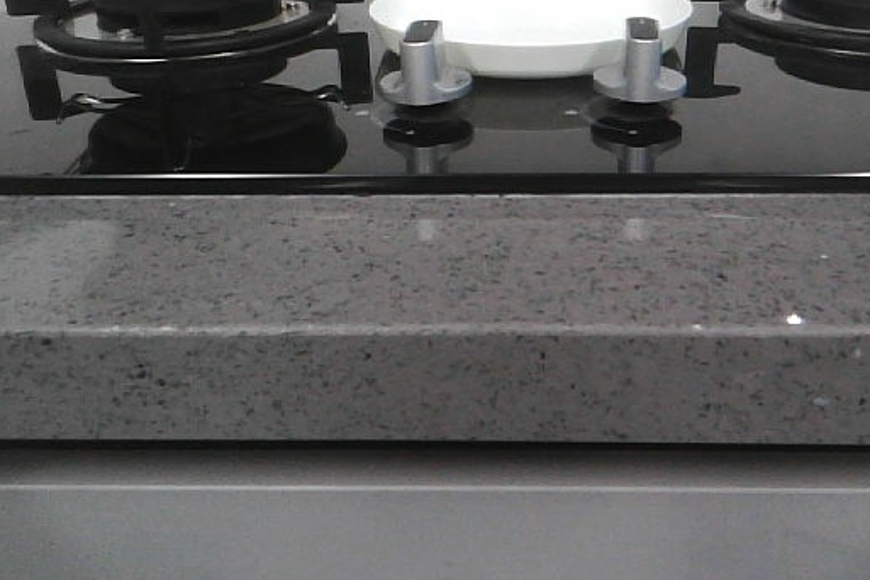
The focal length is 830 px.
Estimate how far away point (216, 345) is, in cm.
23.6
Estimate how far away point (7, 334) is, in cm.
23.7
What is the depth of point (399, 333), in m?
0.234
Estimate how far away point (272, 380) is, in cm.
24.0
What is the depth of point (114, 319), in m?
0.239
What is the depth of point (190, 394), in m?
0.243
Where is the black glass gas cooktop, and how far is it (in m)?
(426, 129), 0.360 m
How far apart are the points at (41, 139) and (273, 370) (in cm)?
76.0
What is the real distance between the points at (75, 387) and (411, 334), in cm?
10.0
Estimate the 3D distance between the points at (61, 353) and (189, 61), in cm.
24.9
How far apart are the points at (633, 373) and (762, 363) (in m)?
0.036
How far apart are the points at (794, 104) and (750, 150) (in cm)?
6.2
